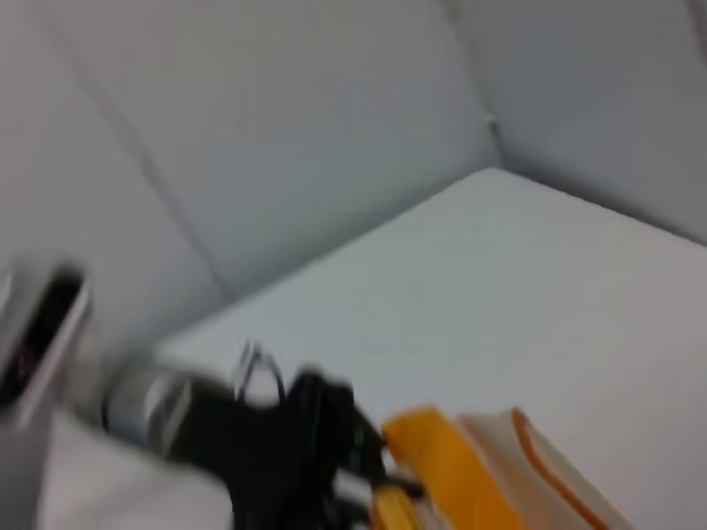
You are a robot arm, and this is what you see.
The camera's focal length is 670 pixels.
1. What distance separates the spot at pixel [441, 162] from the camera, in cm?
90.1 cm
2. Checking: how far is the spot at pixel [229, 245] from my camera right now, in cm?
85.5 cm
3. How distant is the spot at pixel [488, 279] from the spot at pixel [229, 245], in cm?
35.9 cm
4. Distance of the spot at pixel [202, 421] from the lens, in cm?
34.5 cm
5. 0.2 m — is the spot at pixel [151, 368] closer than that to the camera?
No
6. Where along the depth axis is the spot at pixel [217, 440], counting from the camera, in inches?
13.1 in
